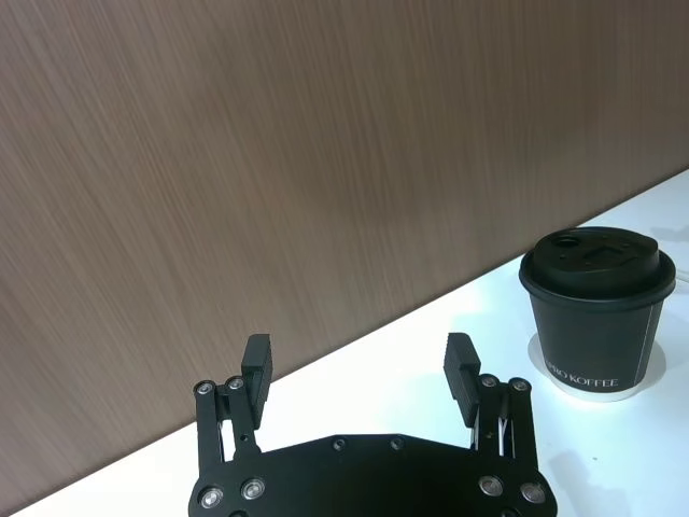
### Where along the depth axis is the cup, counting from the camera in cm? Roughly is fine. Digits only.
25

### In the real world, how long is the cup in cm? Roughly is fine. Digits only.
12

